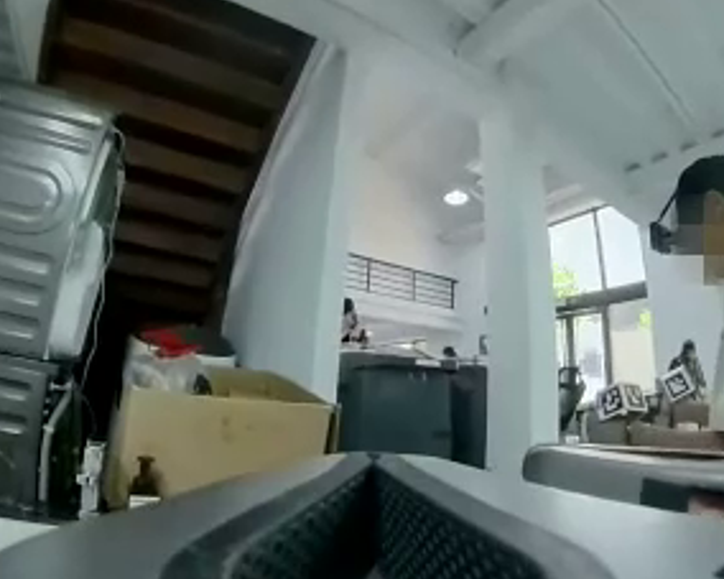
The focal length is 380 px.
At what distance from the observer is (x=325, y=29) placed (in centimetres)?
149.5

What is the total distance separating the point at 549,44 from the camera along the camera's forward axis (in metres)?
1.71

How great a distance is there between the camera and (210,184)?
2.10m

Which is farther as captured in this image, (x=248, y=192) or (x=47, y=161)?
(x=248, y=192)

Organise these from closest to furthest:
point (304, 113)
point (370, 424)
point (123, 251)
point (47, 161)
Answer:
point (47, 161) → point (370, 424) → point (304, 113) → point (123, 251)

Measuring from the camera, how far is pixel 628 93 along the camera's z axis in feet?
6.30

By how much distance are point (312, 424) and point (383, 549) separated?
0.94m

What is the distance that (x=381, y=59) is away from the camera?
1.65 metres

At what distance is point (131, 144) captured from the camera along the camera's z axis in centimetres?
186.5

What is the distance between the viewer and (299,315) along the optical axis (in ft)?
4.85

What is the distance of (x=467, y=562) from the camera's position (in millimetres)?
67

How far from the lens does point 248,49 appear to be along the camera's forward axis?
5.436 ft

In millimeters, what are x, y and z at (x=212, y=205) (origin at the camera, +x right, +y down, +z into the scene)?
(-935, -520, 2294)

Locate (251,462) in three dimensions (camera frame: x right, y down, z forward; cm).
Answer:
(-27.3, 42.9, 89.7)

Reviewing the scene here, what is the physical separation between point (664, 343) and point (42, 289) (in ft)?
21.91

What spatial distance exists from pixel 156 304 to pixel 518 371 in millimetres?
2439

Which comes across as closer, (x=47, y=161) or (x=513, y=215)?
(x=47, y=161)

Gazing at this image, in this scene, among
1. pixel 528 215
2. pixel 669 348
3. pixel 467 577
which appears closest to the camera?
pixel 467 577

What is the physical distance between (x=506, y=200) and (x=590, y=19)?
105.1 cm

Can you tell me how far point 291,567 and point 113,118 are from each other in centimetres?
144.0

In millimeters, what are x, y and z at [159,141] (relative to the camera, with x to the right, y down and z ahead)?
(-1141, -818, 1938)

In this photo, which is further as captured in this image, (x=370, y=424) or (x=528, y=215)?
(x=528, y=215)

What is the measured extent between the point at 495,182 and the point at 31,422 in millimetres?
2083
